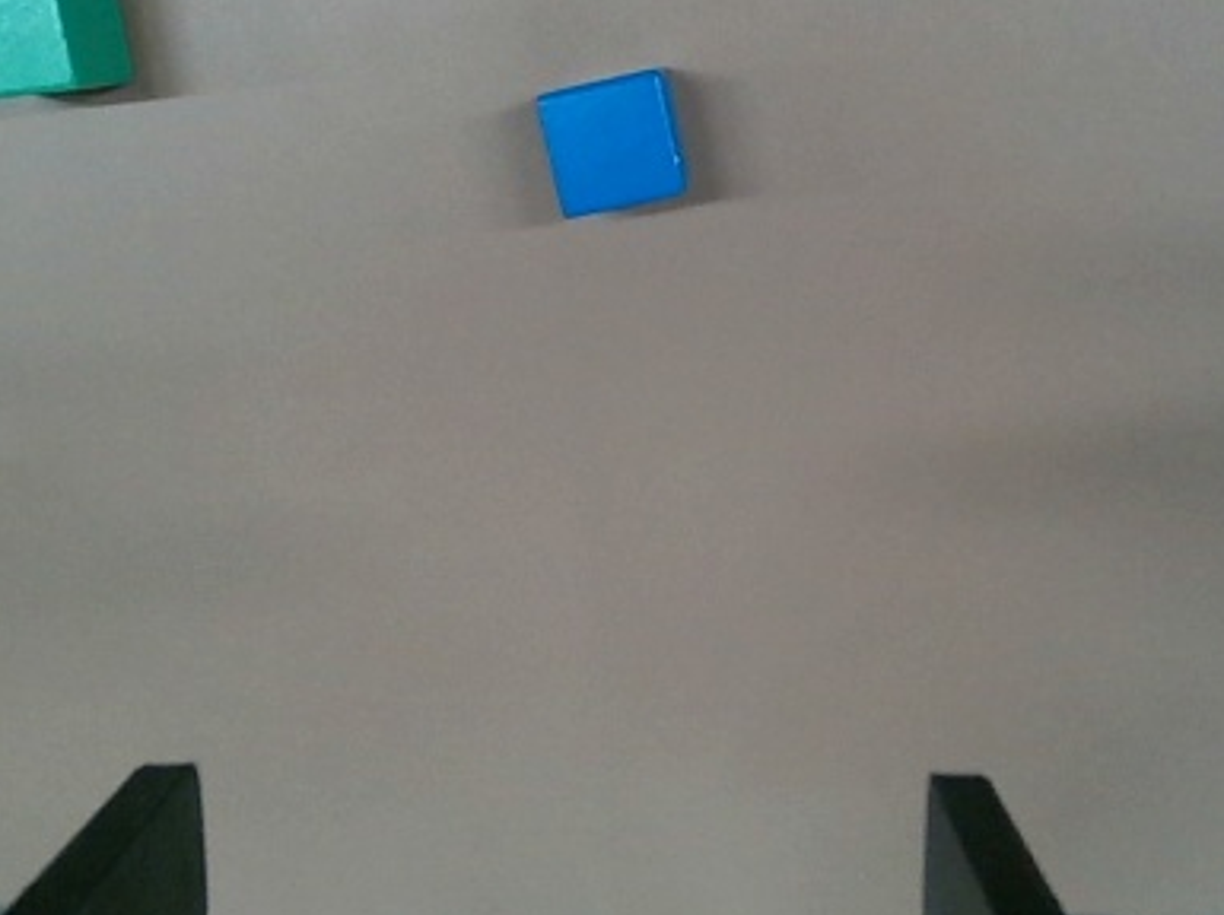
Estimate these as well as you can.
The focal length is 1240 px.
Question: Can you tell whether the blue block at pixel [612, 128] is broader than 2.2 cm? (yes/no)
Answer: Yes.

